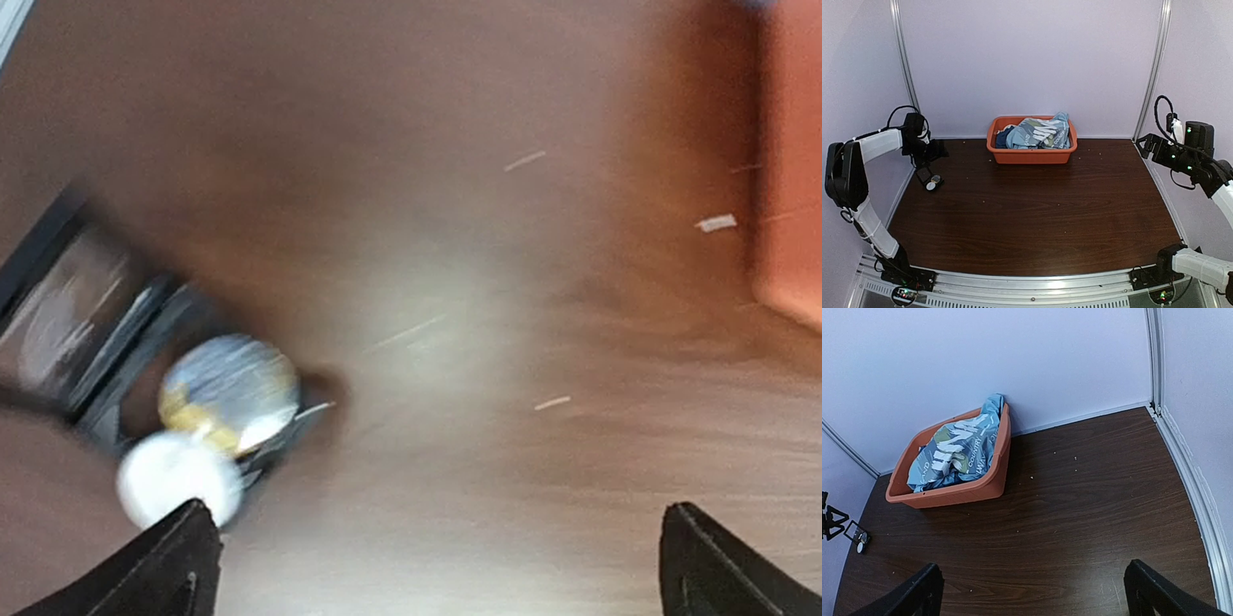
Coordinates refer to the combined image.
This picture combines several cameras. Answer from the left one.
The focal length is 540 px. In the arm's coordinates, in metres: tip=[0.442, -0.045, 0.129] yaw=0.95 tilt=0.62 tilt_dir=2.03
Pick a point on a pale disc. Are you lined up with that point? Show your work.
Pale disc: at (177, 483)
Spot straight below the gripper: (344, 429)
Offset right in the picture ~ -0.063 m
Offset up in the picture ~ -0.017 m
Picture right, in the arm's axes = (cos(yaw), sin(yaw)) = (cos(0.95), sin(0.95)) = (0.582, 0.813)
Picture up, in the arm's axes = (-sin(yaw), cos(yaw)) = (-0.813, 0.582)
Move = offset right * picture right + offset up * picture up = -0.063 * (0.582, 0.813) + (-0.017) * (-0.813, 0.582) = (-0.023, -0.061) m
Target = tip + move = (0.442, -0.045) + (-0.023, -0.061) = (0.419, -0.106) m
Length of the move = sqrt((-0.023)**2 + (-0.061)**2) = 0.065 m
Lined up (within 0.02 m)? 0.065 >= 0.02, so no
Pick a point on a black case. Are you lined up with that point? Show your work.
Black case: at (45, 326)
Spot straight below the gripper: (344, 429)
Offset right in the picture ~ -0.118 m
Offset up in the picture ~ 0.036 m
Picture right, in the arm's axes = (cos(yaw), sin(yaw)) = (cos(0.95), sin(0.95)) = (0.582, 0.813)
Picture up, in the arm's axes = (-sin(yaw), cos(yaw)) = (-0.813, 0.582)
Move = offset right * picture right + offset up * picture up = -0.118 * (0.582, 0.813) + 0.036 * (-0.813, 0.582) = (-0.098, -0.075) m
Target = tip + move = (0.442, -0.045) + (-0.098, -0.075) = (0.344, -0.120) m
Length of the move = sqrt((-0.098)**2 + (-0.075)**2) = 0.123 m
Lined up (within 0.02 m)? 0.123 >= 0.02, so no
